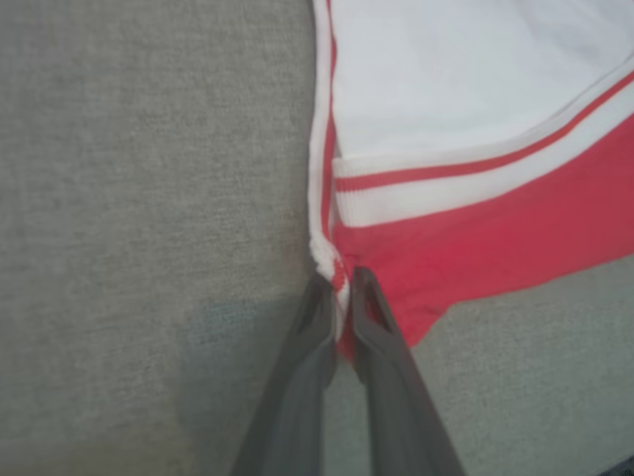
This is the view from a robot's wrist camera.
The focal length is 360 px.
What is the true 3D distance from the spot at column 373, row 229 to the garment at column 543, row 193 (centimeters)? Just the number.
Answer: 7.1
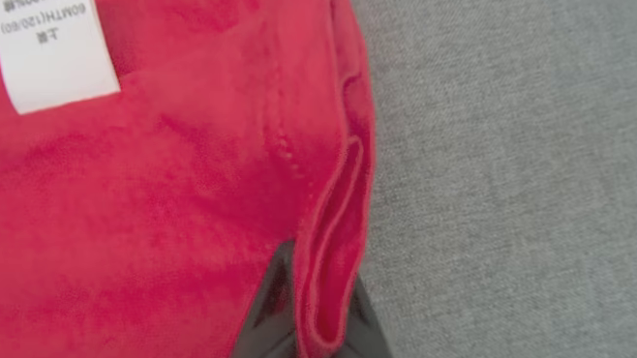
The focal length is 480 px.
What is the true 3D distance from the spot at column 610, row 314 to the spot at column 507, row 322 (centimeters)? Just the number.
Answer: 2.7
